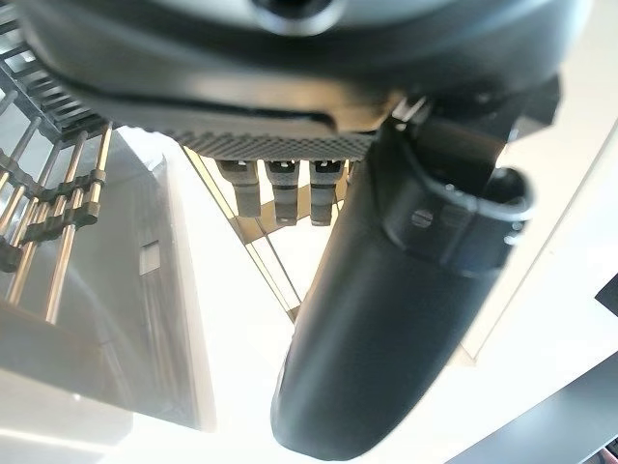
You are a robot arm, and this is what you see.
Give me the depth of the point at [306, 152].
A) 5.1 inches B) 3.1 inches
B)
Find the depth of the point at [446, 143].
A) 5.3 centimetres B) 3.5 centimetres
A)
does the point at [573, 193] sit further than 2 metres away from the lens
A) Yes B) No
B)
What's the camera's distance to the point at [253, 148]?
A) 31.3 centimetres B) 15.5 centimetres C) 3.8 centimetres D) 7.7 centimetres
D)
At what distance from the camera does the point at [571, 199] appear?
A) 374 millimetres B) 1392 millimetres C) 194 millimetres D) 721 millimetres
D)
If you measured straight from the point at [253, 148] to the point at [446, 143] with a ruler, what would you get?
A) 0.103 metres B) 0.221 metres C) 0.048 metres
C)
